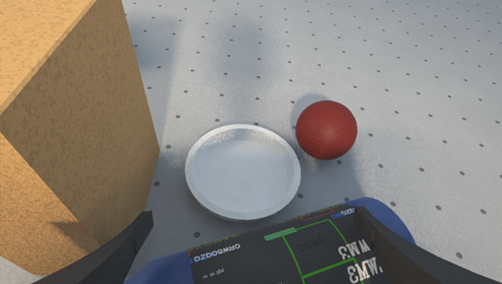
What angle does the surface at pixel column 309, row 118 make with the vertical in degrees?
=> 40°
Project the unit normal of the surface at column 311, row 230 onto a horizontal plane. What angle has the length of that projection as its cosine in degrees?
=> 65°
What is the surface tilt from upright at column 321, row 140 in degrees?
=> 24°
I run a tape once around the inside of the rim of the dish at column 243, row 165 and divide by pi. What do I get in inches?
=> 2.8 inches
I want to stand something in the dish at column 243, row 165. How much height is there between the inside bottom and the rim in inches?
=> 0.4 inches
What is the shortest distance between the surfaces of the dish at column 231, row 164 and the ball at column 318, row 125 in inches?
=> 0.3 inches
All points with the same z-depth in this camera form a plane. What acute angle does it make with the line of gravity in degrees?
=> 49°
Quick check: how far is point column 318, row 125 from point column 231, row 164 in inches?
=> 2.7 inches
